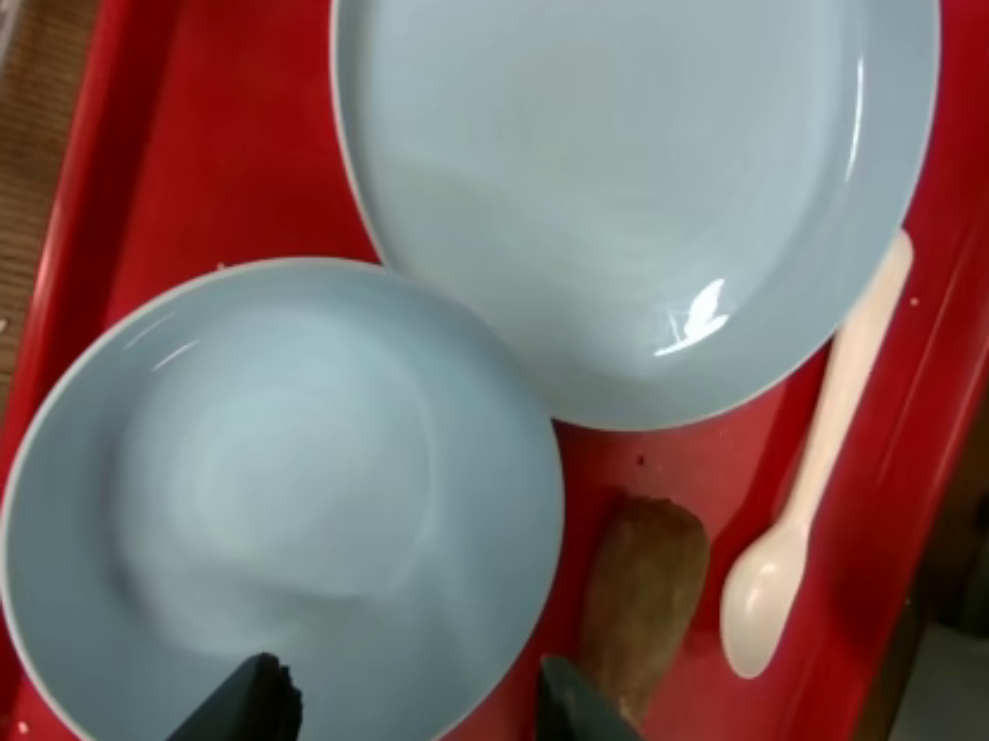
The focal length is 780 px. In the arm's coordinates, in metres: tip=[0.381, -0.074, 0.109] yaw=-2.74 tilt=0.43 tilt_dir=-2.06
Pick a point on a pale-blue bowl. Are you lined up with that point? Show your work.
Pale-blue bowl: pixel (249, 515)
Where the gripper would land: (262, 470)
Error right in the picture ≈ -0.004 m
Error up in the picture ≈ -0.012 m
Picture right, in the arm's axes = (cos(yaw), sin(yaw)) = (cos(-2.74), sin(-2.74)) = (-0.920, -0.391)
Picture up, in the arm's axes = (-sin(yaw), cos(yaw)) = (0.391, -0.920)
Move = error right · picture right + error up · picture up = -0.004 · (-0.920, -0.391) + (-0.012) · (0.391, -0.920) = (-0.001, 0.013) m
Goal = tip + move = (0.381, -0.074) + (-0.001, 0.013) = (0.380, -0.061) m
Length of the move = √((-0.001)² + 0.013²) = 0.013 m
Lined up (within 0.02 m)? 0.013 < 0.02, so yes
